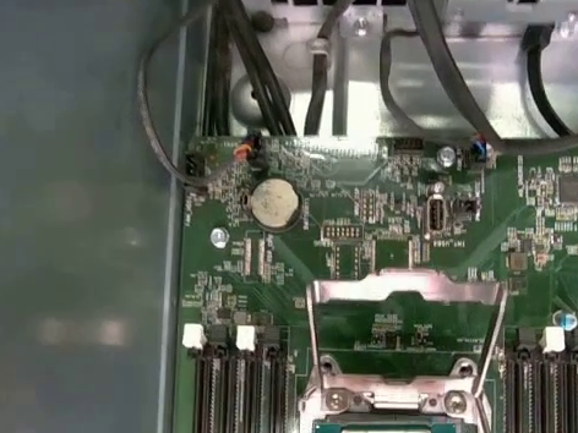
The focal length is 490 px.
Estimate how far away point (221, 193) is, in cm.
20.6
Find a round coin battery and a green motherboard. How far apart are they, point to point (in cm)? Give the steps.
Round coin battery: pixel (274, 203), depth ≈ 19.8 cm
Green motherboard: pixel (546, 235), depth ≈ 19.8 cm
Difference across the image ≈ 11.2 cm
Depth difference = 19.8 - 19.8 = 0.0 cm
Straight-line distance = √(difference across the image² + depth difference²) = √(11.2² + 0.0²) = 11.2 cm
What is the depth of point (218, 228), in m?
0.204
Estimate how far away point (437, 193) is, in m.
0.189
